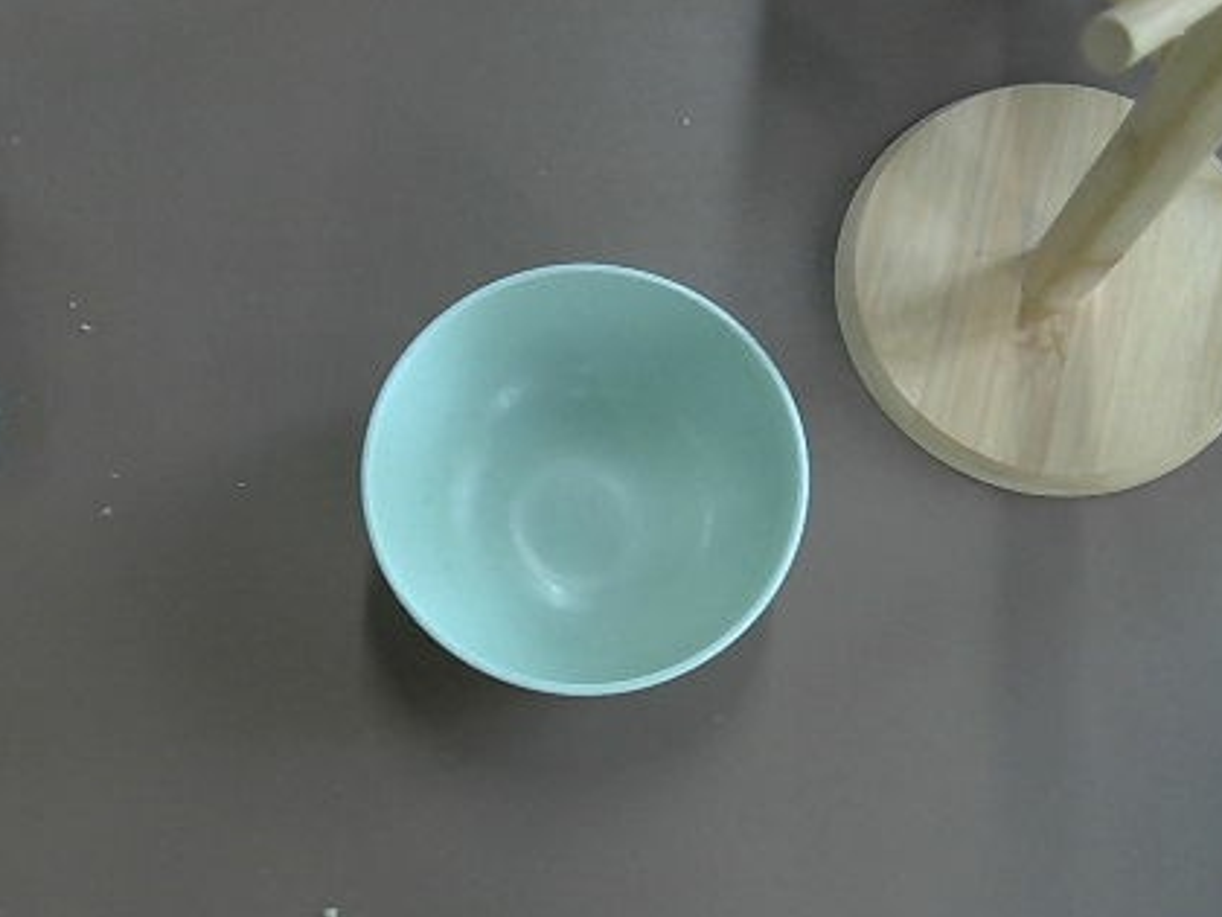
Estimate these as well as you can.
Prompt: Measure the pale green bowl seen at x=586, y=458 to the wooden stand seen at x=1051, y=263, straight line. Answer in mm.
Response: 163 mm

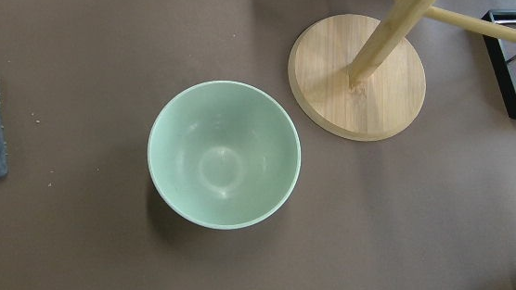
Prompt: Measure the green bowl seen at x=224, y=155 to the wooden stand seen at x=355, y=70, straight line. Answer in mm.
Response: 162 mm

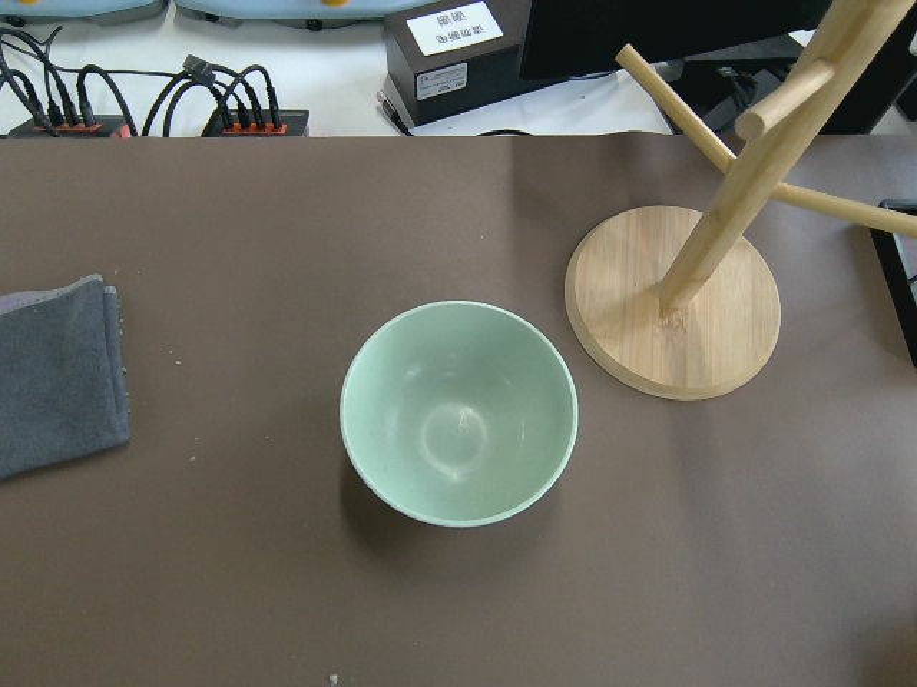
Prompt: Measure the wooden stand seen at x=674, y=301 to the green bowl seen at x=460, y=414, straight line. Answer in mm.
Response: 163 mm

